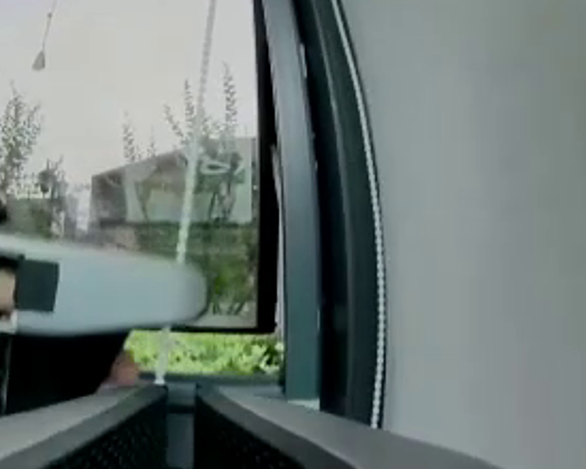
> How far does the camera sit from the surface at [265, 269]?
61.4 cm
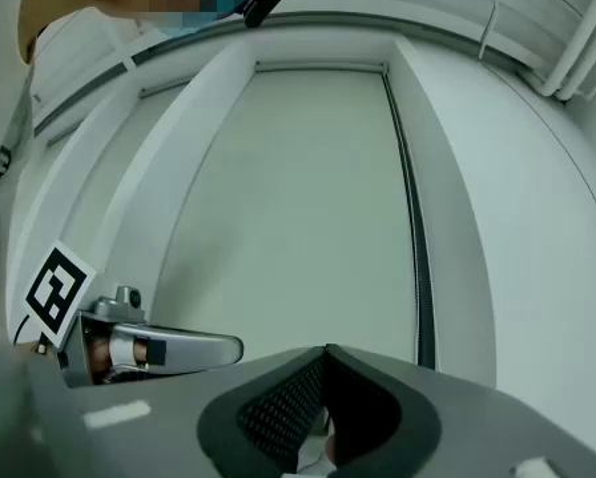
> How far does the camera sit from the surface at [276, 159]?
67.8 cm
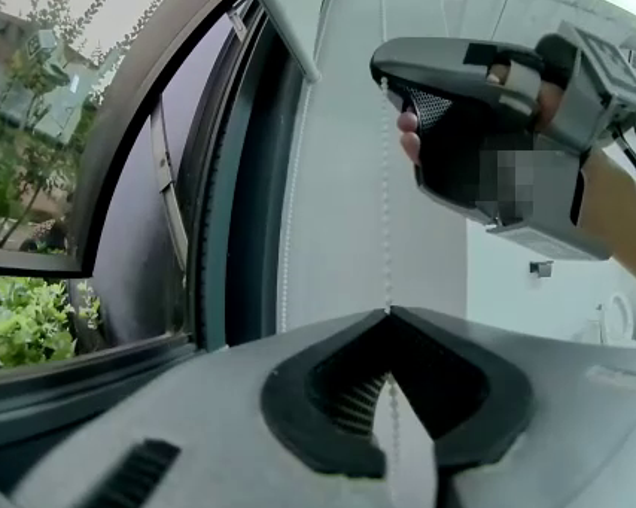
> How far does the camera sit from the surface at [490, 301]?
144.2 cm
